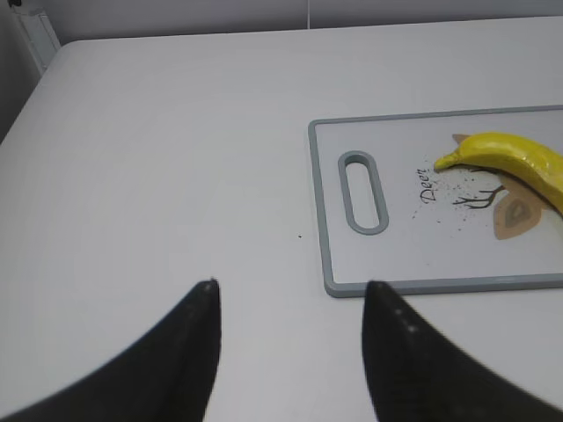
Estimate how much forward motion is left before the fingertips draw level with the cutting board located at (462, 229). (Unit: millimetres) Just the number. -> 268
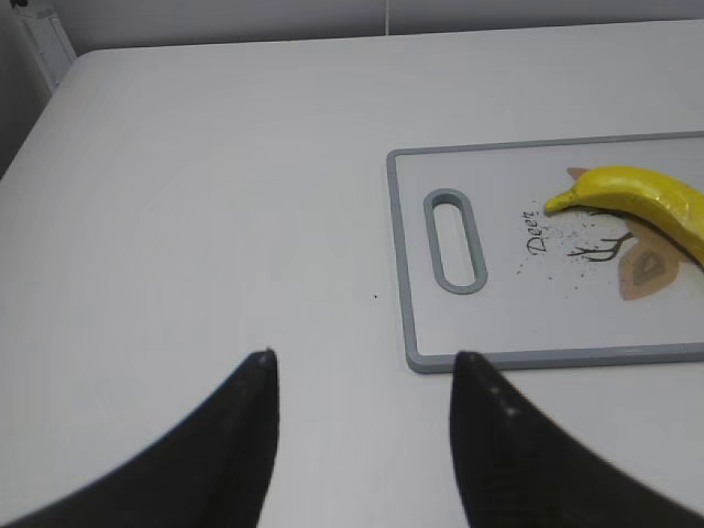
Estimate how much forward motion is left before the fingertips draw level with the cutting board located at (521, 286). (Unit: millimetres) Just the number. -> 270
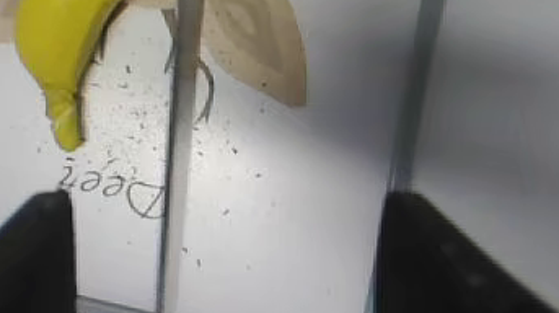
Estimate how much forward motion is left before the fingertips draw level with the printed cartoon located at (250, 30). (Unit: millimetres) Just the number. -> 198
